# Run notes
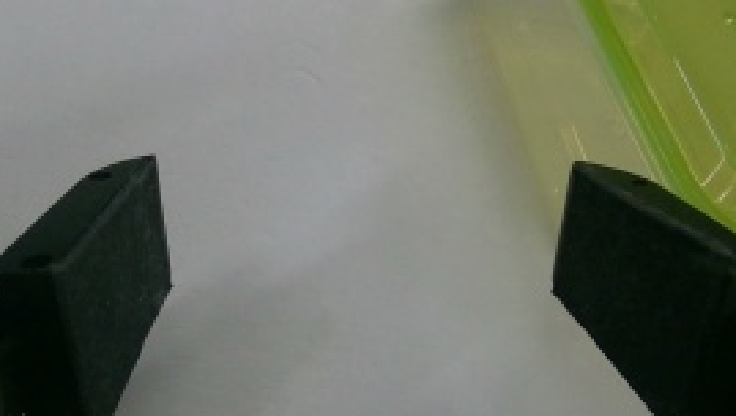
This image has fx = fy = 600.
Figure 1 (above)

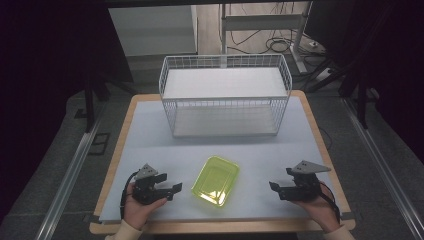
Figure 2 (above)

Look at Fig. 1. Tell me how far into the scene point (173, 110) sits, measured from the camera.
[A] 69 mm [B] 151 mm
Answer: B
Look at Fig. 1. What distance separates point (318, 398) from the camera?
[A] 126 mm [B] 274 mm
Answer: A
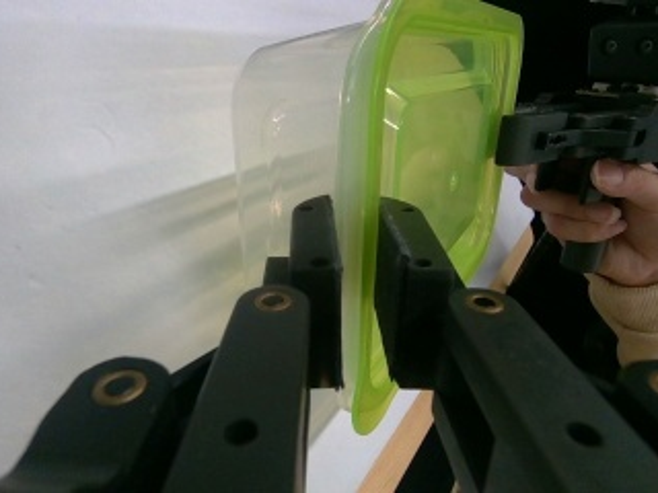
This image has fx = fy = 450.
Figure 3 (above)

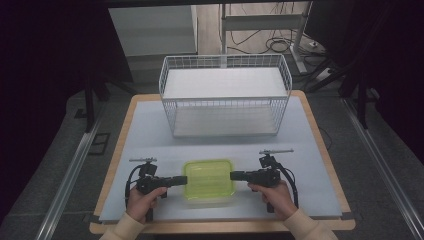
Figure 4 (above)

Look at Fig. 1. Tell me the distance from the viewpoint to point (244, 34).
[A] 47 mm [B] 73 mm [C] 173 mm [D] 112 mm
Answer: C
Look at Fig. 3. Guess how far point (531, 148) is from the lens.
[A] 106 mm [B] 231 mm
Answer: B
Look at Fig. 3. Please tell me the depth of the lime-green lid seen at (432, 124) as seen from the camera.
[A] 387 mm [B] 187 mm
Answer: B
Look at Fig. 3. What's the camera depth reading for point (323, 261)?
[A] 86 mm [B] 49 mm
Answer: A
